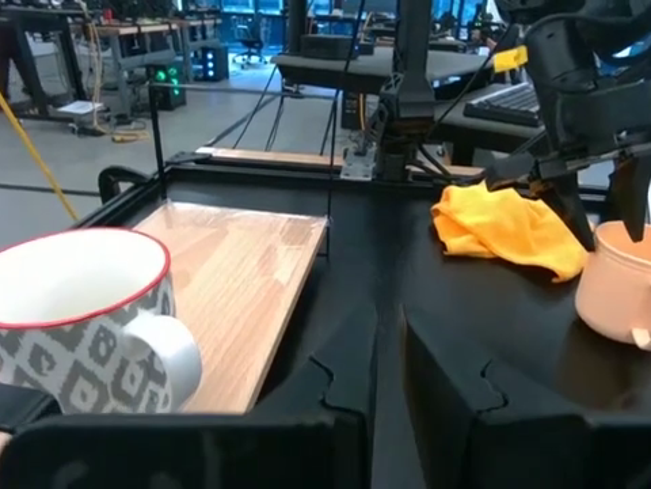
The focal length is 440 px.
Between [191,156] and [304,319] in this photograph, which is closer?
[304,319]

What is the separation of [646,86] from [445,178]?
37.5 centimetres

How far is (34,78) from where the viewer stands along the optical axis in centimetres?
357.8

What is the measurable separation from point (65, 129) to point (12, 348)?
13.557ft

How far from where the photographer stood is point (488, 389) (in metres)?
0.06

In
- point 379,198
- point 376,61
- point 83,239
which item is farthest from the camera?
point 376,61

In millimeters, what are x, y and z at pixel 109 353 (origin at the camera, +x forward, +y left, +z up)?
(179, 86, -44)

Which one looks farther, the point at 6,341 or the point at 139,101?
the point at 139,101

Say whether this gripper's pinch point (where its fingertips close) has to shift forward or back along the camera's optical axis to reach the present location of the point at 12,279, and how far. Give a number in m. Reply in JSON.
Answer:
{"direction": "forward", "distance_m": 0.093}

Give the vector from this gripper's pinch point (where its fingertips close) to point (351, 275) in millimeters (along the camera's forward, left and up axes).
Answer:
(360, -13, -12)

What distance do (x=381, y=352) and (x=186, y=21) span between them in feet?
15.43

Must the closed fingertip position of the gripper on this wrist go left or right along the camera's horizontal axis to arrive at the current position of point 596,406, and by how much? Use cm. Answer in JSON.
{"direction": "right", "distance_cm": 18.6}

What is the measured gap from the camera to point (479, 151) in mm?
886

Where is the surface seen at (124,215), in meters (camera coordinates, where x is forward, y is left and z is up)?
(0.575, 0.257, 0.037)

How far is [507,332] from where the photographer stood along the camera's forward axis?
1.282 feet

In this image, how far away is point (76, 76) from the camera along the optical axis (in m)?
3.80

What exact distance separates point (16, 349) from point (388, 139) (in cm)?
57.9

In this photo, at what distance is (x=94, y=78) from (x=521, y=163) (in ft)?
14.07

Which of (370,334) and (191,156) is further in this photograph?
(191,156)

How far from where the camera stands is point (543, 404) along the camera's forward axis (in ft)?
0.19

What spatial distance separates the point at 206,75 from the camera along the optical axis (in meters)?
4.63

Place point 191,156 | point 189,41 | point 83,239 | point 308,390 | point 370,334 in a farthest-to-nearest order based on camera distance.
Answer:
point 189,41, point 191,156, point 83,239, point 370,334, point 308,390

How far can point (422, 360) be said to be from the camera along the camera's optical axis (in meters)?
0.08

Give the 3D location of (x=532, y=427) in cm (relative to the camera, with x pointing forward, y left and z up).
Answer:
(4.4, -2.2, -1.9)

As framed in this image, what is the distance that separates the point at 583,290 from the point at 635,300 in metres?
0.04

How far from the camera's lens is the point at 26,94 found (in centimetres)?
376.7

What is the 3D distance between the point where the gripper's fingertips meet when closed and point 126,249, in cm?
16.0
